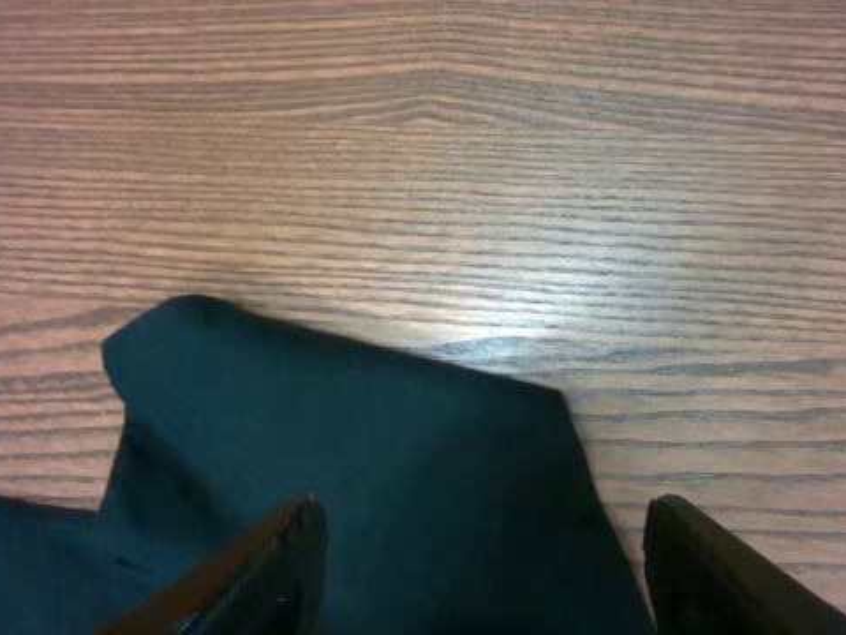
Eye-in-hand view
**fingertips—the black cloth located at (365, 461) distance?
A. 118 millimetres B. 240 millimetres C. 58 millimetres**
A

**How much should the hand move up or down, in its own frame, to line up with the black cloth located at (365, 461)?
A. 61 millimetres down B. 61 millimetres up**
A

